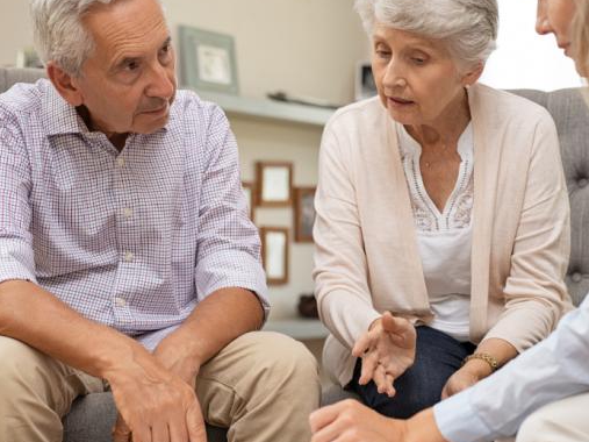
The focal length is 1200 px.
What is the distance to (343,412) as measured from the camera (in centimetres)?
135

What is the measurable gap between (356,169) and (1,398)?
739 mm

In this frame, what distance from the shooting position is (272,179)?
5040mm

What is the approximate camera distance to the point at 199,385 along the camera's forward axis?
6.64 feet

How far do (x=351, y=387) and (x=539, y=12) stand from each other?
0.90m

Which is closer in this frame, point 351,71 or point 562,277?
point 562,277

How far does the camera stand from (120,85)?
2095 millimetres

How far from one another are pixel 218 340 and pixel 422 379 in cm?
34

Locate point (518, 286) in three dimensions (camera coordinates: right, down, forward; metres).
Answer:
(0.39, 0.11, 2.07)

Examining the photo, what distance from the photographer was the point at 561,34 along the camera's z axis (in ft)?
4.61

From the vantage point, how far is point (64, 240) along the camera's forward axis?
2.13m

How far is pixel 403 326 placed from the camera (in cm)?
189

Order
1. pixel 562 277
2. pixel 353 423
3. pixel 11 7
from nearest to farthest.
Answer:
1. pixel 353 423
2. pixel 562 277
3. pixel 11 7

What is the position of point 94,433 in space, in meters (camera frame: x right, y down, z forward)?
(-0.32, 0.34, 1.94)

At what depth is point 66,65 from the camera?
6.93ft

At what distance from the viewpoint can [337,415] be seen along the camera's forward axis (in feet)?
4.48

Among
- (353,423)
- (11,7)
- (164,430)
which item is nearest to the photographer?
(353,423)

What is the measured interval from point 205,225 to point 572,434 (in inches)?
43.2

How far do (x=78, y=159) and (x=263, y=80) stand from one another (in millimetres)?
2943

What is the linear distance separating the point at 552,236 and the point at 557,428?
0.89 m

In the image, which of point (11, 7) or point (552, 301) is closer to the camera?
point (552, 301)

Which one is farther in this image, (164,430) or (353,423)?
(164,430)

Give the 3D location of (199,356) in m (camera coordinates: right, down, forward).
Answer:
(-0.15, 0.22, 1.95)
